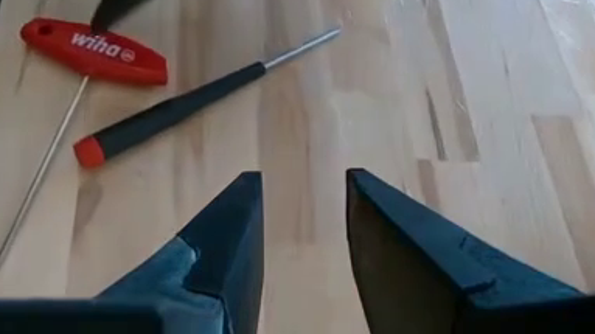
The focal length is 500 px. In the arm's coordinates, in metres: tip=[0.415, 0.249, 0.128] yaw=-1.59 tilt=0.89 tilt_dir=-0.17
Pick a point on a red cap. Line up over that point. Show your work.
Red cap: pixel (89, 153)
Where the gripper would land: (231, 293)
Gap right in the image ≈ -0.070 m
Gap up in the image ≈ 0.058 m
Image right, in the arm's axes = (cos(yaw), sin(yaw)) = (cos(-1.59), sin(-1.59)) = (-0.019, -1.000)
Image up, in the arm's axes = (-sin(yaw), cos(yaw)) = (1.000, -0.019)
Move = gap right · image right + gap up · image up = -0.070 · (-0.019, -1.000) + 0.058 · (1.000, -0.019) = (0.059, 0.069) m
Goal = tip + move = (0.415, 0.249) + (0.059, 0.069) = (0.474, 0.318) m
Distance to move = √(0.059² + 0.069²) = 0.091 m
Lined up to begin with (within 0.02 m)? 0.091 ≥ 0.02, so no
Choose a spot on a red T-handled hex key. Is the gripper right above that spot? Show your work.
Red T-handled hex key: pixel (92, 53)
Where the gripper would land: (231, 293)
Gap right in the image ≈ -0.076 m
Gap up in the image ≈ 0.111 m
Image right, in the arm's axes = (cos(yaw), sin(yaw)) = (cos(-1.59), sin(-1.59)) = (-0.019, -1.000)
Image up, in the arm's axes = (-sin(yaw), cos(yaw)) = (1.000, -0.019)
Move = gap right · image right + gap up · image up = -0.076 · (-0.019, -1.000) + 0.111 · (1.000, -0.019) = (0.112, 0.074) m
Goal = tip + move = (0.415, 0.249) + (0.112, 0.074) = (0.527, 0.323) m
Distance to move = √(0.112² + 0.074²) = 0.134 m
Lined up (within 0.02 m)? 0.134 ≥ 0.02, so no
